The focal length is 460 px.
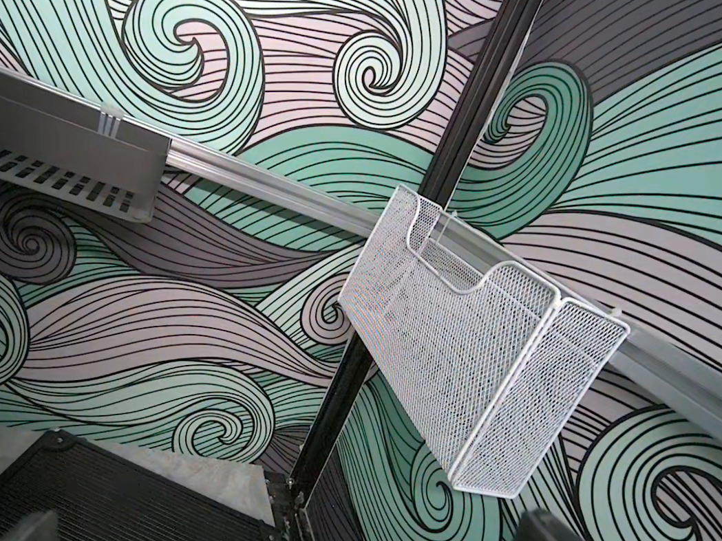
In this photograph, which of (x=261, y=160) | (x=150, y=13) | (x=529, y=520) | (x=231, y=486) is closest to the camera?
(x=529, y=520)

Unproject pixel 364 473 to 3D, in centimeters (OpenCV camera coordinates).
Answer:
(-0.1, 24.7, 61.4)

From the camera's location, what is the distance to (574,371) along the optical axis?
36.2 centimetres

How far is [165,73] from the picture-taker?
477 millimetres

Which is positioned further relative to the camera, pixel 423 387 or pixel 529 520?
pixel 423 387

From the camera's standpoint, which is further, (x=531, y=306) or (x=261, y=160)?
(x=261, y=160)

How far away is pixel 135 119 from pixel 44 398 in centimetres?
36.7

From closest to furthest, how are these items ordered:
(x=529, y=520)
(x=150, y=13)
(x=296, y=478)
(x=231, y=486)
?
(x=529, y=520), (x=150, y=13), (x=231, y=486), (x=296, y=478)

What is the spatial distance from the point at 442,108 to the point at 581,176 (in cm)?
20.2

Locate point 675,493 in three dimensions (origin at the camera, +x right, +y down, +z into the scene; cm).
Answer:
(19.6, 13.5, 34.1)

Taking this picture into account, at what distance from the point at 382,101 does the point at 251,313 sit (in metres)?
0.30

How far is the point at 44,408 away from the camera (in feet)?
1.80

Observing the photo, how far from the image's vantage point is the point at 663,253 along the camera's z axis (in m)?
0.39

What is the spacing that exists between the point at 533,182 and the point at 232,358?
1.374ft

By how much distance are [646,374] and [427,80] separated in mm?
387

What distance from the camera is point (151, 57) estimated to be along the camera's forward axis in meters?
0.47

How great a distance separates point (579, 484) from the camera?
0.39 m

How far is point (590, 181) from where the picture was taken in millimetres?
463

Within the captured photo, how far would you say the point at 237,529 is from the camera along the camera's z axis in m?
0.50

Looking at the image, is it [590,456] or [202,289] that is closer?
[590,456]

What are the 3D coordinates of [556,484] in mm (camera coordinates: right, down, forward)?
(149, 159, 404)

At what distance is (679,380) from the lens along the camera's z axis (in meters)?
0.34

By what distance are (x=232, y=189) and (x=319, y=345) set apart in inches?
10.04
